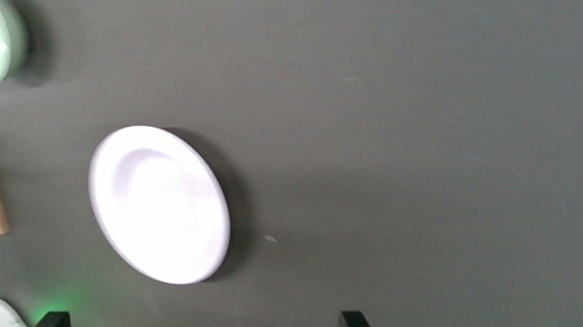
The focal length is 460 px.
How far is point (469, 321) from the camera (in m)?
0.46
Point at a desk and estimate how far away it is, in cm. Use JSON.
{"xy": [411, 94], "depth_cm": 42.3}
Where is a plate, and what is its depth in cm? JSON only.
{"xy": [159, 204], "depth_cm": 62.5}
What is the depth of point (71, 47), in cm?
63.2
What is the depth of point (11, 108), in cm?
74.5
